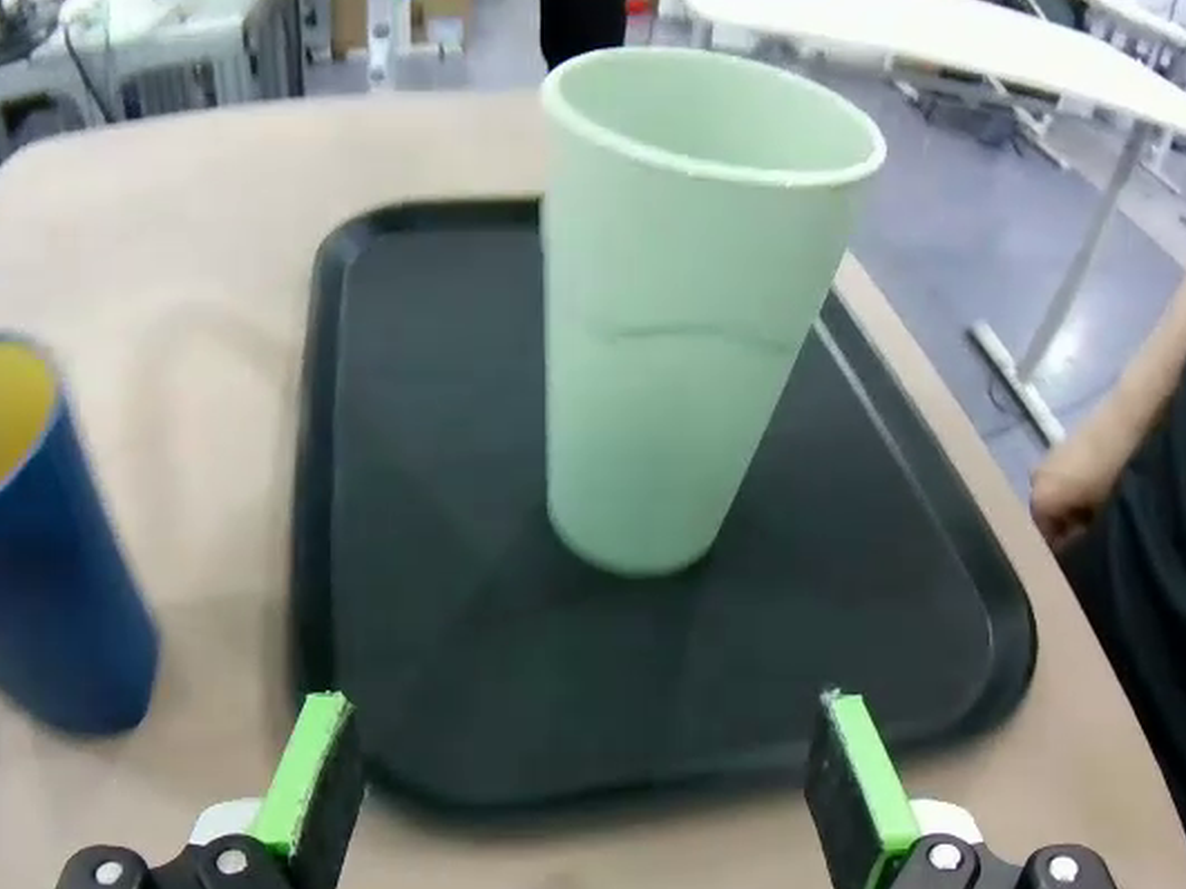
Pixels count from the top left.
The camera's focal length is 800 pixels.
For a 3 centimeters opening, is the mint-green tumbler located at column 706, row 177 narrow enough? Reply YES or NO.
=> NO
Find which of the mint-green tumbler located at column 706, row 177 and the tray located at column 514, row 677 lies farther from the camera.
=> tray
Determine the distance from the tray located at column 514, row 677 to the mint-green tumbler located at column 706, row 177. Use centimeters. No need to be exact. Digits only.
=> 16
